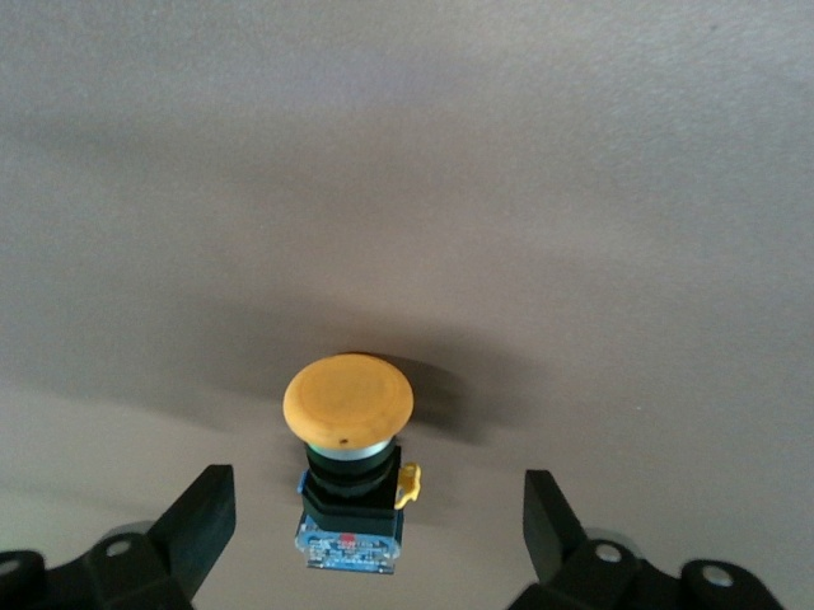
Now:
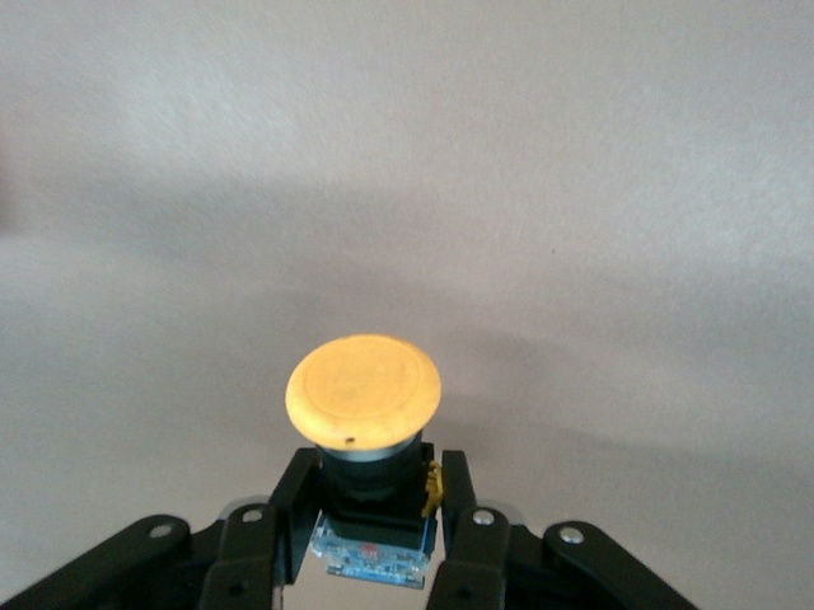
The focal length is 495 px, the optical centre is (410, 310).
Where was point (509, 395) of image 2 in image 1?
[595, 267]
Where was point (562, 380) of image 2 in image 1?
[675, 246]
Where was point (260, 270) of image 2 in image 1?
[214, 64]
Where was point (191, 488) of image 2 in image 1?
[147, 388]
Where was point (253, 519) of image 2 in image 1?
on the gripper
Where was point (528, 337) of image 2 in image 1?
[639, 183]
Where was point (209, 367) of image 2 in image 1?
[149, 227]
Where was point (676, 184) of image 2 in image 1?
out of view
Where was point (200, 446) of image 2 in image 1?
[151, 336]
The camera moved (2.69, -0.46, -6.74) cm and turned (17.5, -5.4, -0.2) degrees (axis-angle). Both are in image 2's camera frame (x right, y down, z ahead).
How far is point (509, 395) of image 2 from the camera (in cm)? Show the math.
In image 1: (595, 267)
Lens distortion: small
Corrected for the turn = (595, 267) rotated by (-17.5, 5.4, 0.2) degrees = (655, 422)
Disparity in x = 655 - 509 = 146 px
Pixels from centre = 655 - 410 = 245 px
Depth = (focal length × move right - pixels from centre × move ahead) / disparity = (495 × 2.69 - 245 × (-6.74)) / 146 = (1331.55 - (-1651.3)) / 146 = 2982.85 / 146 = 20.4 cm
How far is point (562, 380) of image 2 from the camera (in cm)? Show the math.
In image 1: (675, 246)
Lens distortion: small
Corrected for the turn = (675, 246) rotated by (-17.5, 5.4, 0.2) degrees = (741, 400)
Disparity in x = 741 - 562 = 179 px
Pixels from centre = 741 - 410 = 331 px
Depth = (focal length × move right - pixels from centre × move ahead) / disparity = (495 × 2.69 - 331 × (-6.74)) / 179 = (1331.55 - (-2230.94)) / 179 = 3562.49 / 179 = 19.9 cm
